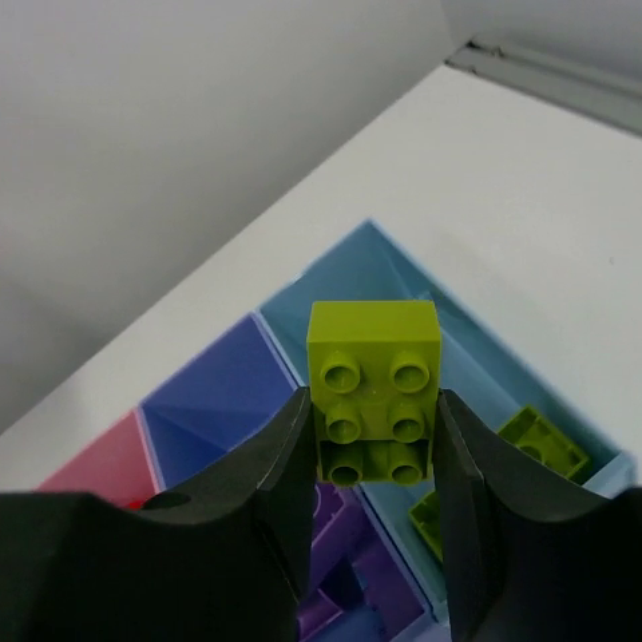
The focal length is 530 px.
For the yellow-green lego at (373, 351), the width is 3.0cm.
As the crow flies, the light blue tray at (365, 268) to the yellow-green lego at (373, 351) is 15.8cm.
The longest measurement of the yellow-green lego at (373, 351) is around 4.7cm.
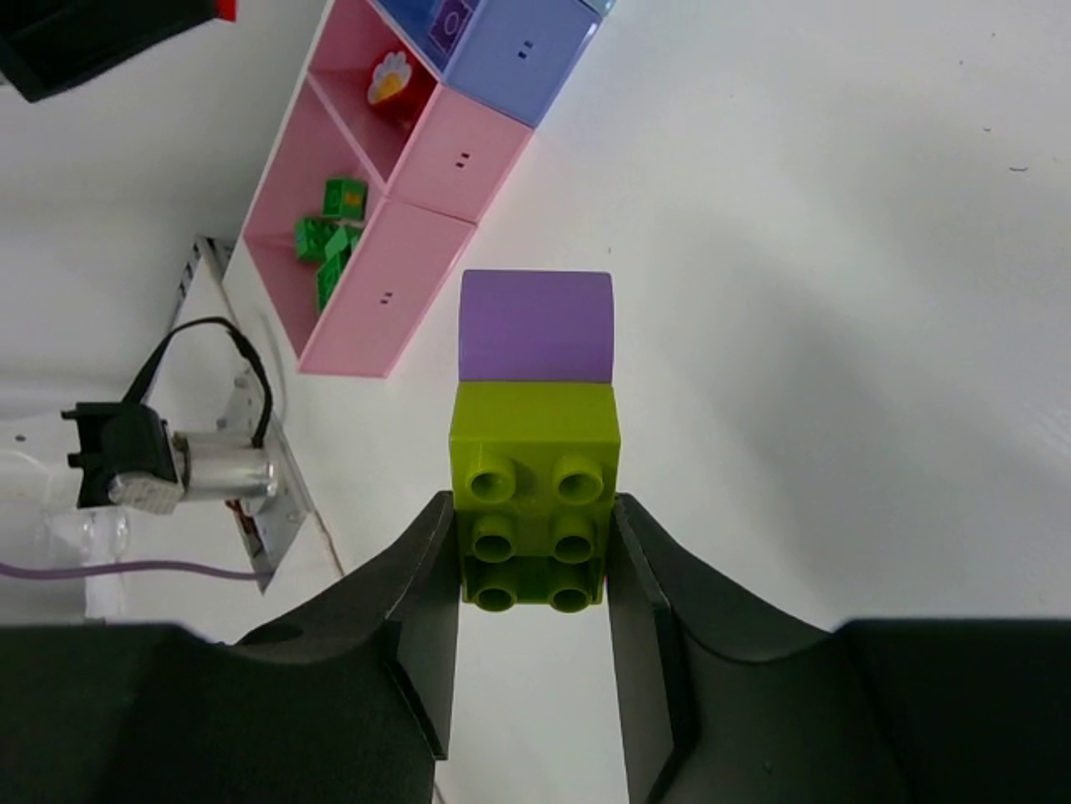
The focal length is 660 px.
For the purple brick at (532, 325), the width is 3.1cm.
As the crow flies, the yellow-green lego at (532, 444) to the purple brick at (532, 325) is 2.7cm.
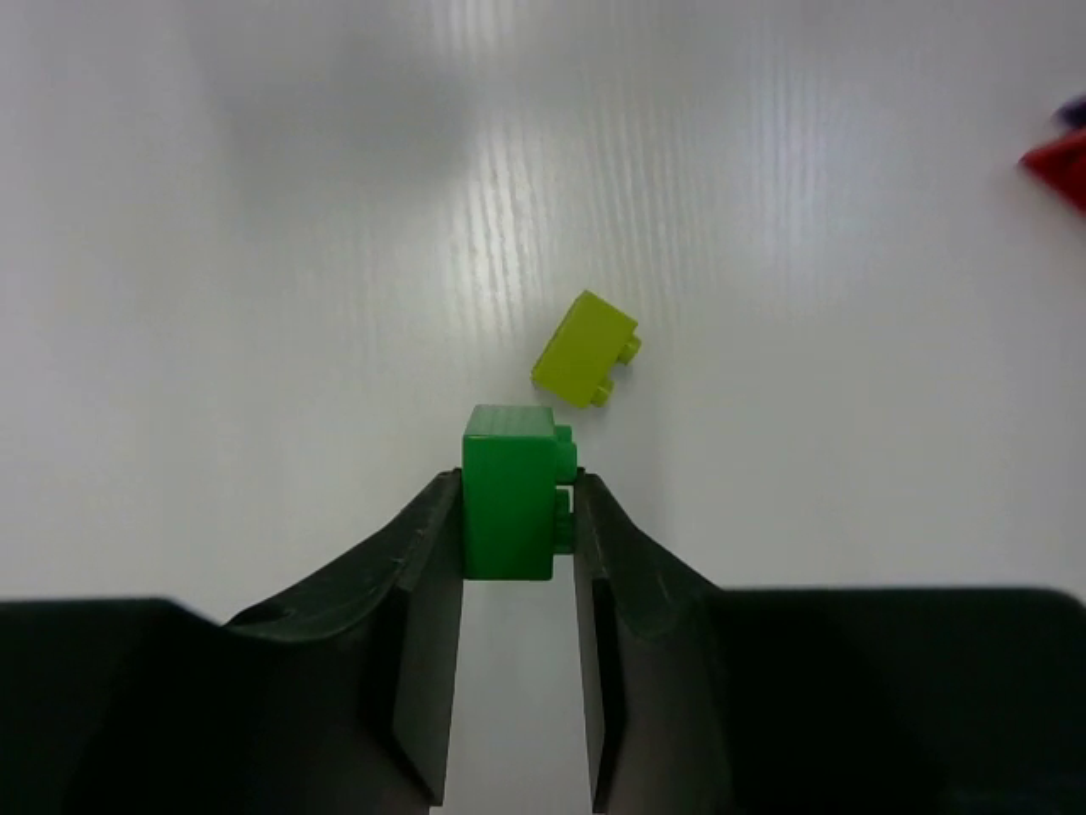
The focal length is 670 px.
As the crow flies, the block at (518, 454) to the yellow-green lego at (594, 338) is 7.0cm.
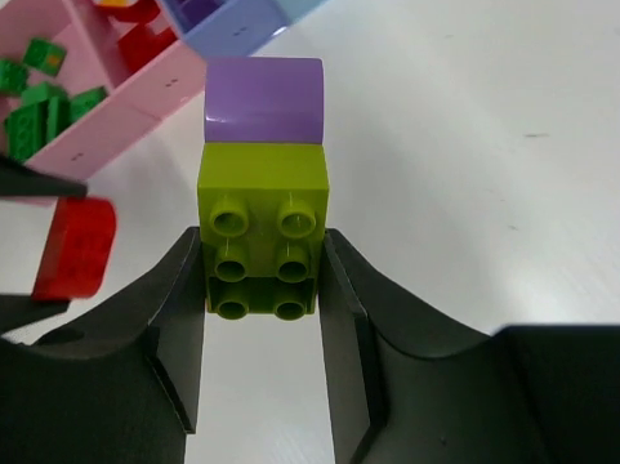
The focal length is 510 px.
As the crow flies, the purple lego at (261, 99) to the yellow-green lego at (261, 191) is 2.7cm.
